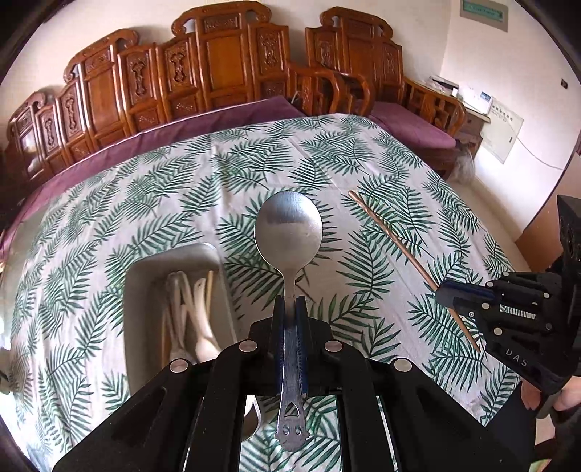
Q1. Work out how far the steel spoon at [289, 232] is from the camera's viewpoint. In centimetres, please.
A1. around 13.9 centimeters

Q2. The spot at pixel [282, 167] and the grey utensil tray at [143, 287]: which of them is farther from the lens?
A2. the spot at pixel [282, 167]

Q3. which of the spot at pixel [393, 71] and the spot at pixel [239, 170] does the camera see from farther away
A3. the spot at pixel [393, 71]

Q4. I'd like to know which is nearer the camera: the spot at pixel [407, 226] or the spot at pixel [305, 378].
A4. the spot at pixel [305, 378]

